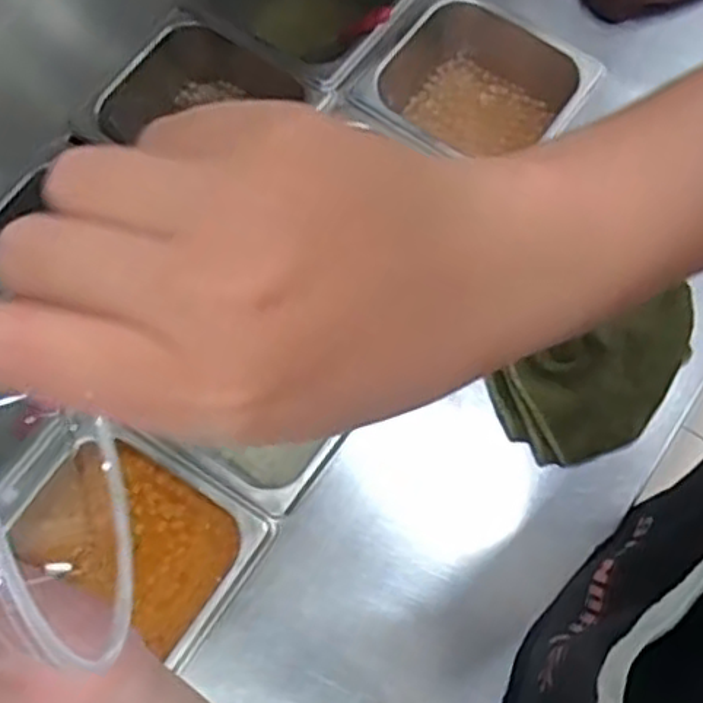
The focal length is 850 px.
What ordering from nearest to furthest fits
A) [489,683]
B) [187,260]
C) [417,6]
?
[187,260] → [489,683] → [417,6]

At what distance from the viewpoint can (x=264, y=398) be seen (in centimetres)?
17.9

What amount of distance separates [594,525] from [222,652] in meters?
0.282

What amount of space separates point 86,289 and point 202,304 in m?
0.024

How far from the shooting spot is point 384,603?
1.987ft

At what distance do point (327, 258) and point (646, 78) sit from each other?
645 millimetres

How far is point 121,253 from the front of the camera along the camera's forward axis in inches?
7.03

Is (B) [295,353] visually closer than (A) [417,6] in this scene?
Yes

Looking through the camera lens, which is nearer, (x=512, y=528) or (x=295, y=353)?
(x=295, y=353)

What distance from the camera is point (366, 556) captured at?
615 mm

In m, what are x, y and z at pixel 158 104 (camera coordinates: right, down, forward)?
(-0.182, -0.236, 0.852)

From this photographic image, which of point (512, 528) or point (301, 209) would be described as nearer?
point (301, 209)

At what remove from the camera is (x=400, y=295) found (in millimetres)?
194

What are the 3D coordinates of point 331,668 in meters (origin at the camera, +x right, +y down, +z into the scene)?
(-0.013, 0.222, 0.594)

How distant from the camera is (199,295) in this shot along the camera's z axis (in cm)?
17.1

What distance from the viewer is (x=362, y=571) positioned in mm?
612

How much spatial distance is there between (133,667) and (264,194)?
0.423 feet

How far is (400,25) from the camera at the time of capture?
747 mm

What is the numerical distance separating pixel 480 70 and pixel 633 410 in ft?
1.203

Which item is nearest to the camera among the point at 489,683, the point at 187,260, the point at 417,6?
the point at 187,260

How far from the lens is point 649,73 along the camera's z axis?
72.4 cm

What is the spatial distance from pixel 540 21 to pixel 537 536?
45.2cm

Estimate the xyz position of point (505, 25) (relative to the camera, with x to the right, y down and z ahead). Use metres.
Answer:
(0.139, -0.291, 0.759)
